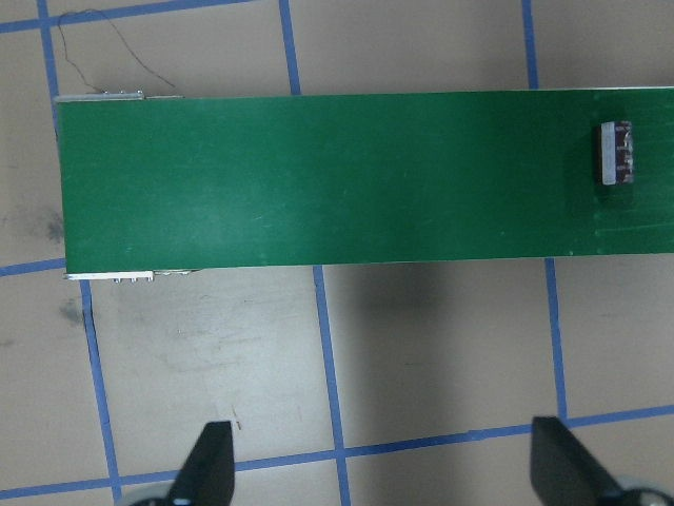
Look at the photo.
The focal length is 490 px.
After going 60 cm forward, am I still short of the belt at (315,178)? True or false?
false

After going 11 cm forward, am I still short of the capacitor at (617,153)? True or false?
true

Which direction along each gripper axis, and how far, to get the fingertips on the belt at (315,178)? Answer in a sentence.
The gripper should go 3.5 cm left, 9.6 cm up and 28.9 cm forward.

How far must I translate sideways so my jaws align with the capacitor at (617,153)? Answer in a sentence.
The TCP must translate sideways to align with the capacitor at (617,153), by 23.0 cm right.

